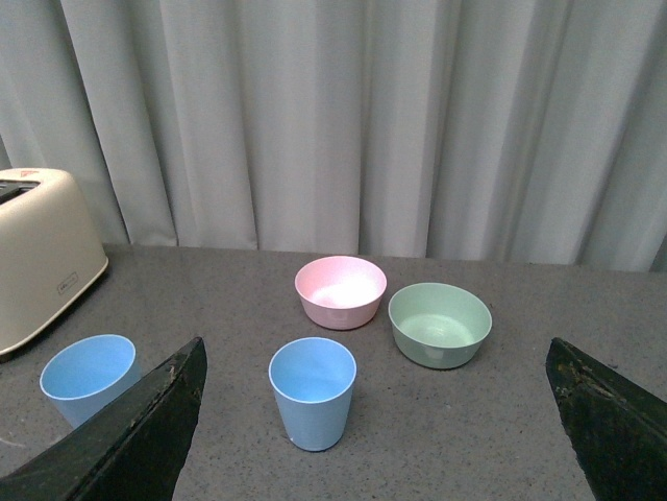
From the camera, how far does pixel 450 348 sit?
43.9cm

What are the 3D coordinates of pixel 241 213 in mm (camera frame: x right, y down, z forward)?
(-152, -69, 678)

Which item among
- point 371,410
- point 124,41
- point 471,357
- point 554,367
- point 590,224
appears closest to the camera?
point 554,367

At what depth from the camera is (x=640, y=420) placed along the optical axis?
0.236 feet

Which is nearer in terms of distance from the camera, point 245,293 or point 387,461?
point 387,461

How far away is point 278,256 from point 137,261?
9.20 inches

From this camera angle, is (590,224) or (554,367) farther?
(590,224)

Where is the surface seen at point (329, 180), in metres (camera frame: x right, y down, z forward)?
(-0.007, -0.114, 0.629)

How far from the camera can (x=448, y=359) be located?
0.454 metres

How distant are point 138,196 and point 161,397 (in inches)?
26.28

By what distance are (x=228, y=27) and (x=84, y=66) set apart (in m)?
0.200

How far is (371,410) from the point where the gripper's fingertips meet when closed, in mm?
354

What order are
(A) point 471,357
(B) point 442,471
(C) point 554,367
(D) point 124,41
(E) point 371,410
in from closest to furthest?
(C) point 554,367, (B) point 442,471, (E) point 371,410, (A) point 471,357, (D) point 124,41

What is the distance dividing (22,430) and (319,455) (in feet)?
0.974

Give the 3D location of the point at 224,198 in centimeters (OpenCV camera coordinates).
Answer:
(-17.4, -9.0, 65.9)

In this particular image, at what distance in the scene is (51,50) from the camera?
0.555 m

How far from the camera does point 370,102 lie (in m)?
0.600

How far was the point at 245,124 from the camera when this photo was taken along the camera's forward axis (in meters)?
0.616

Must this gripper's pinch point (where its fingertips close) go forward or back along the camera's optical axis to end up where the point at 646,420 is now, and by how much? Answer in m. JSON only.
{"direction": "back", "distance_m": 0.029}

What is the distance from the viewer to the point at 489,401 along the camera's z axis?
43.5cm

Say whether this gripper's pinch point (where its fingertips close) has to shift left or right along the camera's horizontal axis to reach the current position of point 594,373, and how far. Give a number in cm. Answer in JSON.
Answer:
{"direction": "right", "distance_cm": 4.5}

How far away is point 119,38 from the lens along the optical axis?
54.2cm

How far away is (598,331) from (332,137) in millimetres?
439

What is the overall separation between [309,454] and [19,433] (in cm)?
28.7

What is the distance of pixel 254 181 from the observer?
66.3 cm

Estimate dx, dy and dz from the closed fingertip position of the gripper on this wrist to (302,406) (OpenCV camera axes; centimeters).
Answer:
(-3.3, 10.0, 23.6)

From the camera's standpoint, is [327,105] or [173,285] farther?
[173,285]
